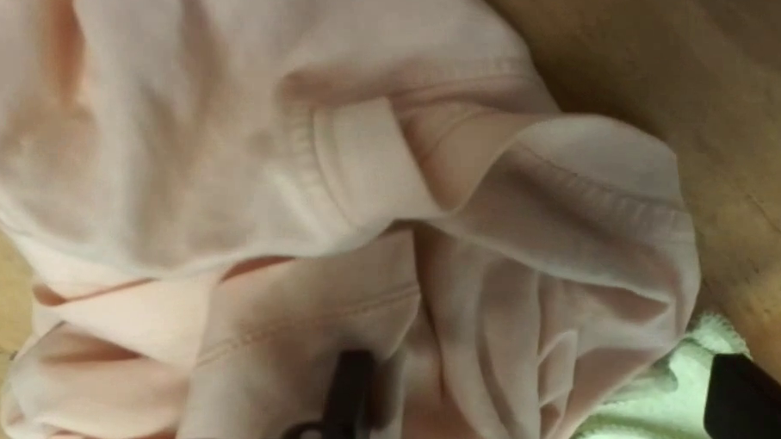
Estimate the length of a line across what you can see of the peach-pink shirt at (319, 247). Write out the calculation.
Real size: about 17.3 cm
Edges: (17, 247), (695, 247)
Apparent size = 695 - 17 = 678 px
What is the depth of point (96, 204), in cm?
12.5
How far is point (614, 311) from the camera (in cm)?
16.8
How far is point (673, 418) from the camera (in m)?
0.19
